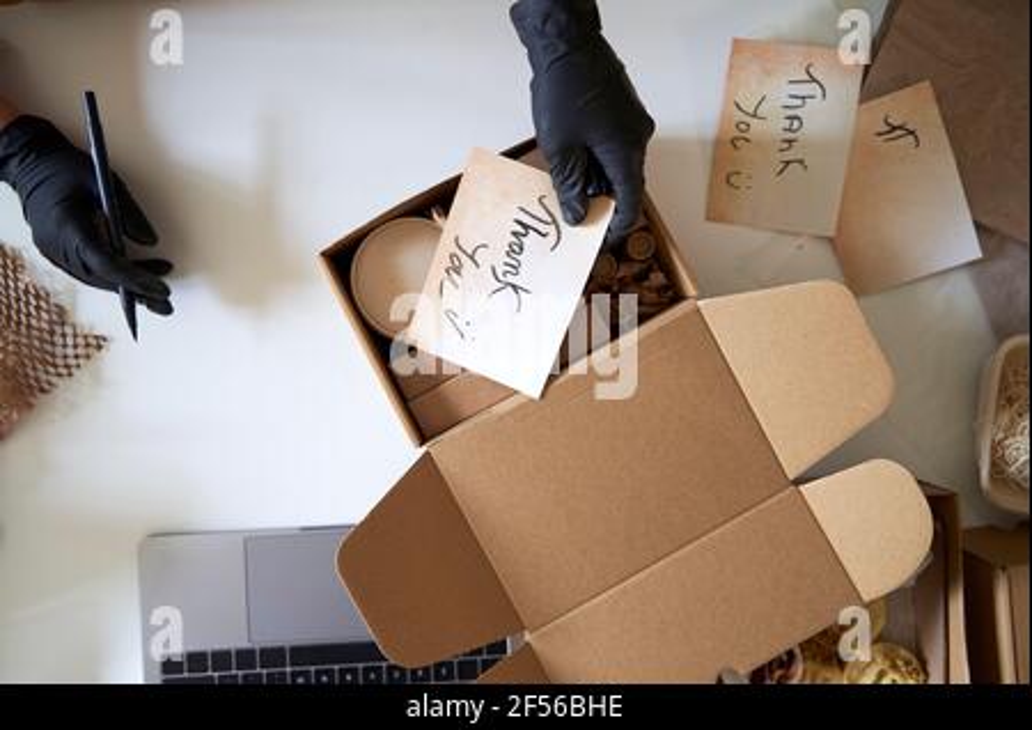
How wide is the black pen @ (108, 198) from the gripper's point of view, in m? Tell me briefly.
About 0.009 metres.
Depth to the laptop, please. Use m. Tell me briefly.
Looks like 1.077 metres.
Which is physically bigger? the black pen @ (108, 198) or the laptop keyboard
Tell me briefly.
my pick is the laptop keyboard
